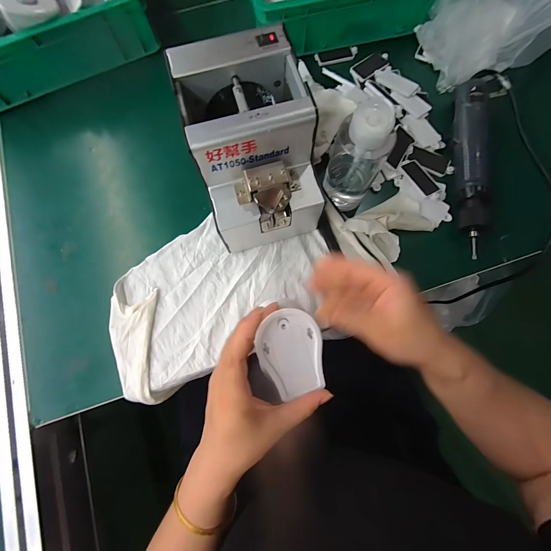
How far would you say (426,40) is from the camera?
418 mm

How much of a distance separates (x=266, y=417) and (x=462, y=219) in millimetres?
350

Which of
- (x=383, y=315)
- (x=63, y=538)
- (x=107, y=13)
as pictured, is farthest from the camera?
(x=107, y=13)

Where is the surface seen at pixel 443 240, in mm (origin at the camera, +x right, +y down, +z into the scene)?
(237, -50, 376)

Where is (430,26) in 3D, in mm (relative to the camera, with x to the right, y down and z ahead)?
(238, -381, 408)

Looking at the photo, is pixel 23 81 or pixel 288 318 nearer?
pixel 288 318

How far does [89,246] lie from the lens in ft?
1.70

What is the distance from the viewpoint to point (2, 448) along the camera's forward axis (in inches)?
12.28

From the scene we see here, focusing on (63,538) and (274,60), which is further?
(63,538)

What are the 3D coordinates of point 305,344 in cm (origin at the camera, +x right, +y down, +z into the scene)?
(2.9, 6.7, 25.9)

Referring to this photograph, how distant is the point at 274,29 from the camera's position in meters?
0.27

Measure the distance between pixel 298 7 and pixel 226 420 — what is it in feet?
1.74

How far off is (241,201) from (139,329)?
20.7 centimetres

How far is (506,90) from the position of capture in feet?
1.29

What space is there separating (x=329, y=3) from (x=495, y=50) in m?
0.25

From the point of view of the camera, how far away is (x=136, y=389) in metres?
0.33

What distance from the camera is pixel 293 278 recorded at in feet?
1.18

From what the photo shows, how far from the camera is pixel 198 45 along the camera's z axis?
272 millimetres

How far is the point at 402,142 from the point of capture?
1.264ft

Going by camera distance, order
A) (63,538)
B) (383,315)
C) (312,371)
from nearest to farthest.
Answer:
(383,315) → (312,371) → (63,538)

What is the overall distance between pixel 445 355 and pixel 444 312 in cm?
60.1

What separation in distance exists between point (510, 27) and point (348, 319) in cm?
48.4
